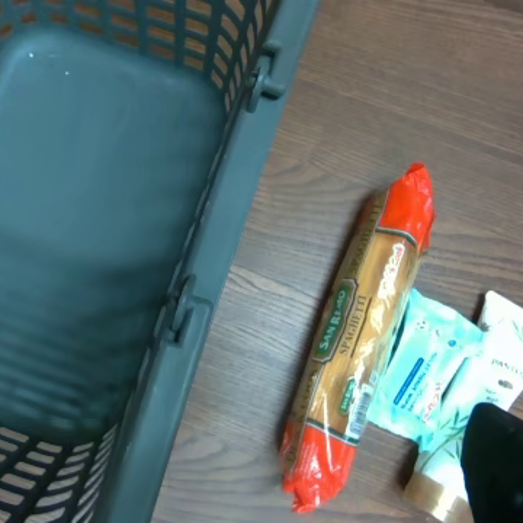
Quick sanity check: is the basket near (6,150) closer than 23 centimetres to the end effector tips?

nope

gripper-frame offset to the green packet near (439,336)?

right: 21.0 centimetres, down: 17.5 centimetres, forward: 28.2 centimetres

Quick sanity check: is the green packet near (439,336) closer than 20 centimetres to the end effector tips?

nope

